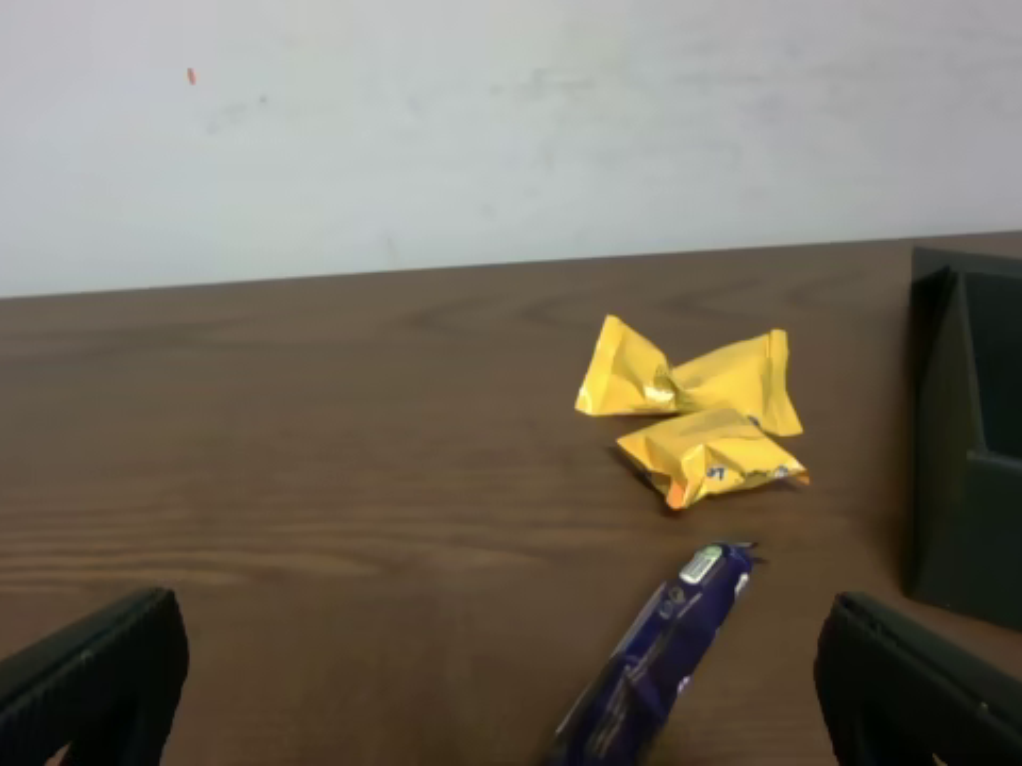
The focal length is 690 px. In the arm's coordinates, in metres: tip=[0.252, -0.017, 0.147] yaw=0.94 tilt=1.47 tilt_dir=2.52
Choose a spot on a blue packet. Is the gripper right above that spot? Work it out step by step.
Blue packet: at (661, 650)
Going straight down, the gripper lands: below the picture
Offset right in the picture ≈ 0.053 m
Offset up in the picture ≈ 0.087 m
Picture right, in the arm's axes = (cos(yaw), sin(yaw)) = (cos(0.94), sin(0.94)) = (0.590, 0.808)
Picture up, in the arm's axes = (-sin(yaw), cos(yaw)) = (-0.808, 0.590)
Move = offset right × picture right + offset up × picture up = 0.053 × (0.590, 0.808) + 0.087 × (-0.808, 0.590) = (-0.039, 0.094) m
New position = tip + move = (0.252, -0.017) + (-0.039, 0.094) = (0.213, 0.077) m
Distance to move = √((-0.039)² + 0.094²) = 0.102 m
Lined up (within 0.02 m)? 0.102 ≥ 0.02, so no
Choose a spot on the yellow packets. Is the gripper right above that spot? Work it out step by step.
Yellow packets: at (693, 384)
Going straight down, the gripper lands: below the picture
Offset right in the picture ≈ 0.106 m
Offset up in the picture ≈ 0.264 m
Picture right, in the arm's axes = (cos(yaw), sin(yaw)) = (cos(0.94), sin(0.94)) = (0.590, 0.808)
Picture up, in the arm's axes = (-sin(yaw), cos(yaw)) = (-0.808, 0.590)
Move = offset right × picture right + offset up × picture up = 0.106 × (0.590, 0.808) + 0.264 × (-0.808, 0.590) = (-0.151, 0.241) m
New position = tip + move = (0.252, -0.017) + (-0.151, 0.241) = (0.101, 0.224) m
Distance to move = √((-0.151)² + 0.241²) = 0.284 m
Lined up (within 0.02 m)? 0.284 ≥ 0.02, so no
